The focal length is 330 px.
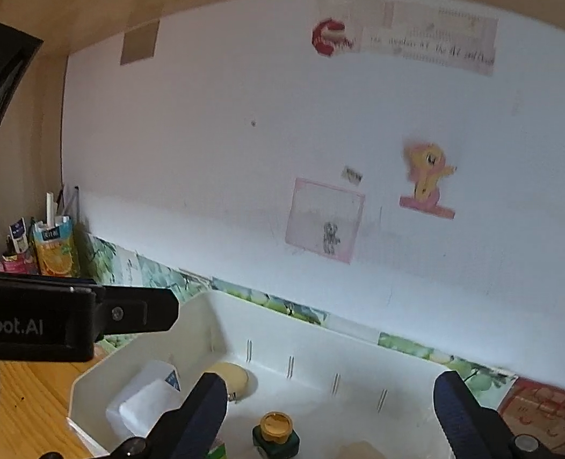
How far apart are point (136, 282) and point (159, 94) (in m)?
0.288

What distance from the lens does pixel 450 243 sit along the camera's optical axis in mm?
267

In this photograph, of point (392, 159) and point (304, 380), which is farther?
point (304, 380)

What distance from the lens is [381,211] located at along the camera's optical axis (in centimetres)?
29.3

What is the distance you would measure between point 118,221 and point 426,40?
476mm

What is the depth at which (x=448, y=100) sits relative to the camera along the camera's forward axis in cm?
24.2

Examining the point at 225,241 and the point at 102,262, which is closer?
the point at 225,241

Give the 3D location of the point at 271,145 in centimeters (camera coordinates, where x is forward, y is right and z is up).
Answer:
(33.2, -1.3, 8.6)

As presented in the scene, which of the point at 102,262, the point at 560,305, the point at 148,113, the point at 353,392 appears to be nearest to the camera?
the point at 560,305

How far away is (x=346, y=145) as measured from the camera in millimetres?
296

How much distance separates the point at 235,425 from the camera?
0.305 metres

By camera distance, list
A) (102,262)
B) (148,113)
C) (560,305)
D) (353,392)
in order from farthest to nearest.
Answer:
(102,262) → (148,113) → (353,392) → (560,305)

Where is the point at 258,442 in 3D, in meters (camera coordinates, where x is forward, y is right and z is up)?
(0.263, -0.029, -0.195)

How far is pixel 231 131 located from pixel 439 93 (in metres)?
0.213

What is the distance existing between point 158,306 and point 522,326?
12.02 inches

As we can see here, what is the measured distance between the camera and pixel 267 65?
0.313m

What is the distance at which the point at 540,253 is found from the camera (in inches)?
8.90

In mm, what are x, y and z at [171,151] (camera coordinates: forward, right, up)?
(399, -142, 102)

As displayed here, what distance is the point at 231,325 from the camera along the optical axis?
1.329ft

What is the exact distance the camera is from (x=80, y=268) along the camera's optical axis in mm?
592

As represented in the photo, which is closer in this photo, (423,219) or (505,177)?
(505,177)

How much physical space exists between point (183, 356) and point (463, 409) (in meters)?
0.356

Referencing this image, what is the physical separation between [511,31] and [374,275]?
270mm
